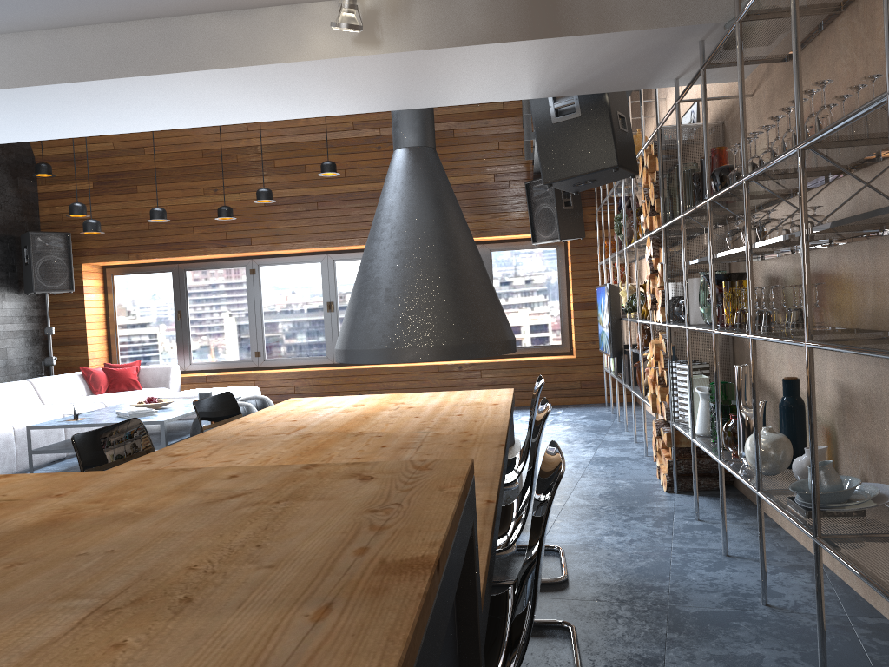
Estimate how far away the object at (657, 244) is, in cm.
465.8
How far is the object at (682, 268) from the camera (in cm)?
453.0
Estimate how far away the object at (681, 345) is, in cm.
455.5
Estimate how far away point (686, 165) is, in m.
4.459
